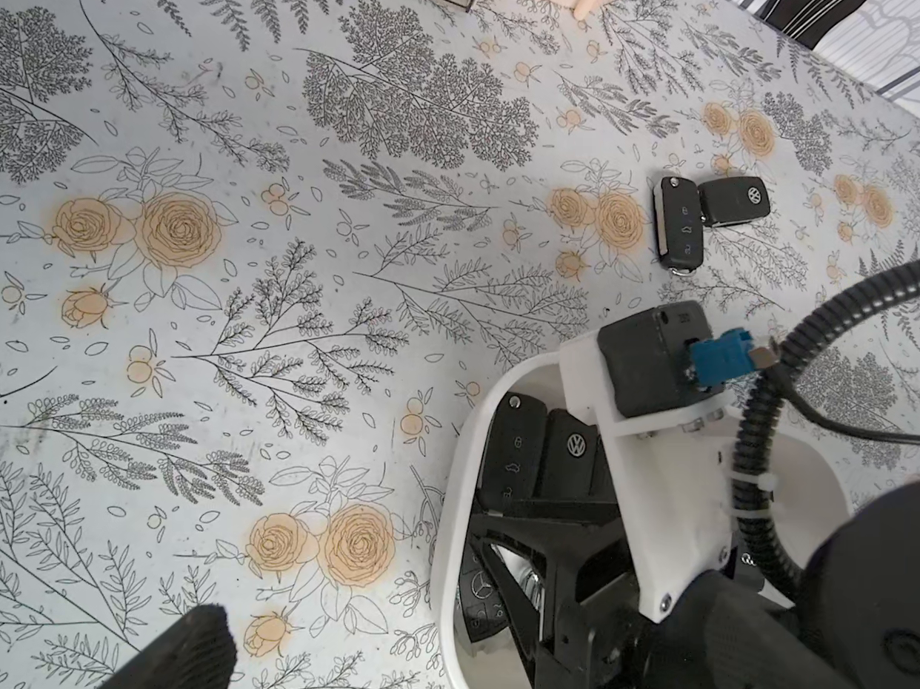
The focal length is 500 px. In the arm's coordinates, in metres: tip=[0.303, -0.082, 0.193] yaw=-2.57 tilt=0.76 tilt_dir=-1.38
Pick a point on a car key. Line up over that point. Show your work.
Car key: at (737, 196)
Going straight down, the gripper lands at: (347, 519)
Gap right in the image ~ 0.280 m
Gap up in the image ~ 0.211 m
Image right, in the arm's axes = (cos(yaw), sin(yaw)) = (cos(-2.57), sin(-2.57)) = (-0.841, -0.541)
Image up, in the arm's axes = (-sin(yaw), cos(yaw)) = (0.541, -0.841)
Move = gap right * image right + gap up * image up = 0.280 * (-0.841, -0.541) + 0.211 * (0.541, -0.841) = (-0.121, -0.329) m
New position = tip + move = (0.303, -0.082) + (-0.121, -0.329) = (0.182, -0.411) m
Distance to move = sqrt((-0.121)**2 + (-0.329)**2) = 0.351 m
Lined up before moving (within 0.02 m)? 0.351 >= 0.02, so no
